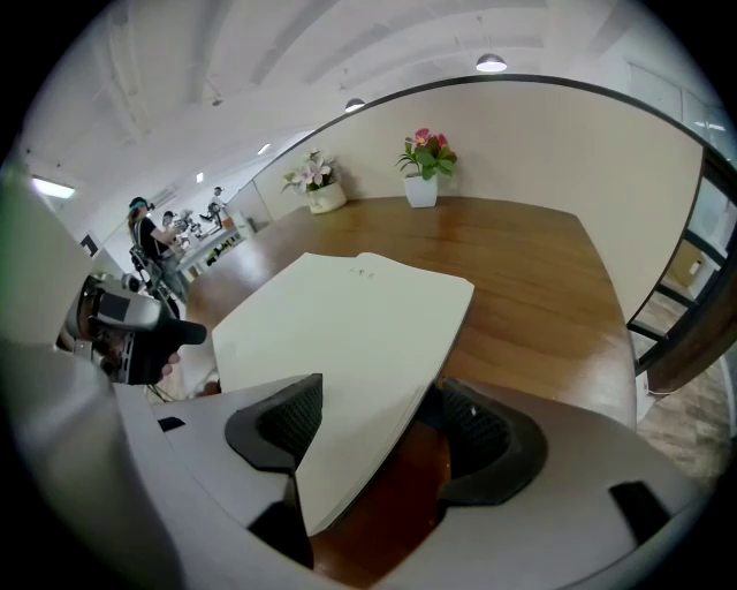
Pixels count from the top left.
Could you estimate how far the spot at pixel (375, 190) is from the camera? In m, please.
approx. 0.487 m

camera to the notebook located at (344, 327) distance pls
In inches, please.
approx. 5.9 in

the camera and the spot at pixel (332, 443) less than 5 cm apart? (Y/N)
N

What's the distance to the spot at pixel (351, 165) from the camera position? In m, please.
approx. 0.469 m

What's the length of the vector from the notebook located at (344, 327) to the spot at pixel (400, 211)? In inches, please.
approx. 11.9 in

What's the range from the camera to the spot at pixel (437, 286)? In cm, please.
approx. 15.7 cm

